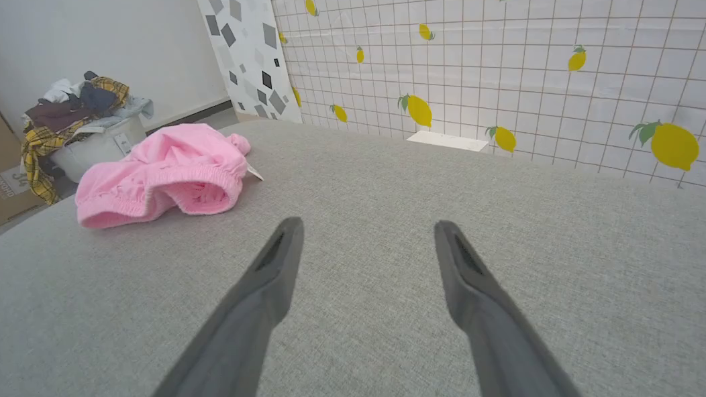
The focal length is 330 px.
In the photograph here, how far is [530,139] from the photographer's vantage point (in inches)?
28.88

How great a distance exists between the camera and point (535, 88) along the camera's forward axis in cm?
67.7

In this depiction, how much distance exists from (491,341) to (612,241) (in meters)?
0.221

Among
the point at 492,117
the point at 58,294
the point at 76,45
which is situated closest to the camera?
the point at 58,294

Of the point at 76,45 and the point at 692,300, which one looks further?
the point at 76,45

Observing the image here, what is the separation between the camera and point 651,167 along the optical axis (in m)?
0.603

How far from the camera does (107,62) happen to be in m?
1.451

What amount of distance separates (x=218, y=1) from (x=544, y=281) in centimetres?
144.1

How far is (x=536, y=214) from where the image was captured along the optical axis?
0.264 metres

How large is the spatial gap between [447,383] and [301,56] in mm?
1104

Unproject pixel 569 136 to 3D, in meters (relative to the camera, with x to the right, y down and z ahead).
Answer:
(0.447, -0.128, 0.677)

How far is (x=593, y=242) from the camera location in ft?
0.757

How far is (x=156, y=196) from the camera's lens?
313 millimetres

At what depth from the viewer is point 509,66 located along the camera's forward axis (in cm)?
69.2

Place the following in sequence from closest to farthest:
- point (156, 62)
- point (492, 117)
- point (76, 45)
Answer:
point (492, 117) < point (76, 45) < point (156, 62)

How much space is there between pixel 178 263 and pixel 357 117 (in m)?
0.861

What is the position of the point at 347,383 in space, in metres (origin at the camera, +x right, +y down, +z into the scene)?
(-0.003, 0.097, 0.174)

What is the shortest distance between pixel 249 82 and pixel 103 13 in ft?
2.305

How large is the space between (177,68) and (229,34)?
1.798 ft

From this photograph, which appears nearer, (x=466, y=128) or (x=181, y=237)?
(x=181, y=237)

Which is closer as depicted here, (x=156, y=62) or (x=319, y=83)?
(x=319, y=83)

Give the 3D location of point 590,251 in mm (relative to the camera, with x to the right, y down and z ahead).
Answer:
(164, 36, 225)

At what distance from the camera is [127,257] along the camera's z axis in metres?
0.305
